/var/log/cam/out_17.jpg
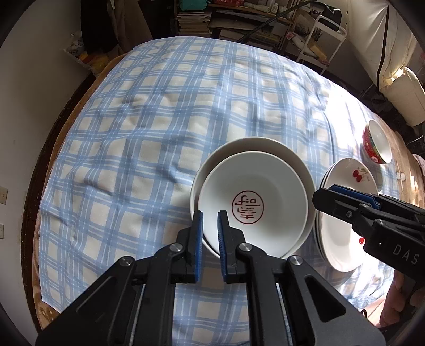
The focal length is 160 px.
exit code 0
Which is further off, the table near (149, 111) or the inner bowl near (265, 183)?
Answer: The table
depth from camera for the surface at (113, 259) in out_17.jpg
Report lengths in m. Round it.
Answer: 0.16 m
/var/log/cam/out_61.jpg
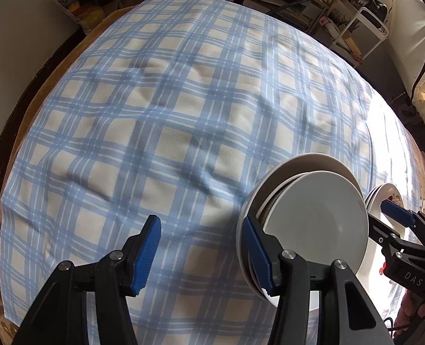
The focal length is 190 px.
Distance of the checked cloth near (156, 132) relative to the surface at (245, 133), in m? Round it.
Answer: 0.09 m
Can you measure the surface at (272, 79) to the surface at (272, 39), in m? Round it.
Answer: 0.12 m
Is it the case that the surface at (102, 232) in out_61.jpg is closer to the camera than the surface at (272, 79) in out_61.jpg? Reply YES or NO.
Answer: YES
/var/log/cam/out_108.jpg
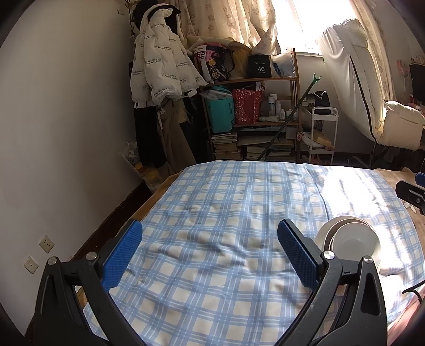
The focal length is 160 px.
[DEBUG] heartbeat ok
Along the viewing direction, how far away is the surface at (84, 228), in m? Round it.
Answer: 0.81 m
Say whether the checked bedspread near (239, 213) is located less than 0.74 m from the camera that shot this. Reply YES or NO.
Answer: YES
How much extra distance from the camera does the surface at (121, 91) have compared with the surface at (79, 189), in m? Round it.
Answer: 0.23 m
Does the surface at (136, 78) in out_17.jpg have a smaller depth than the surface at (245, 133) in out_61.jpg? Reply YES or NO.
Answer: NO
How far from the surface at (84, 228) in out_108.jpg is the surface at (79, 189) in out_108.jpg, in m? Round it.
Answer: 0.27 m
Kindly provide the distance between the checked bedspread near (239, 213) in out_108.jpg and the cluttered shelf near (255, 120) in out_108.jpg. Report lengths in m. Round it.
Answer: 0.87 m
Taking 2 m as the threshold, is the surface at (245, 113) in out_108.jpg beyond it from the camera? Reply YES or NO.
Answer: NO
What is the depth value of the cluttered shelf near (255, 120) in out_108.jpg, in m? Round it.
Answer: 1.08 m
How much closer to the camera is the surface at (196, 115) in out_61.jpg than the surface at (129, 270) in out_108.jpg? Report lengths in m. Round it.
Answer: 0.12 m
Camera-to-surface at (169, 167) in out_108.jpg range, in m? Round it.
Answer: 1.23 m
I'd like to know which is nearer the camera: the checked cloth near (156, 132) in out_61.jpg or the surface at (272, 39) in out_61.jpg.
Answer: The checked cloth near (156, 132) in out_61.jpg
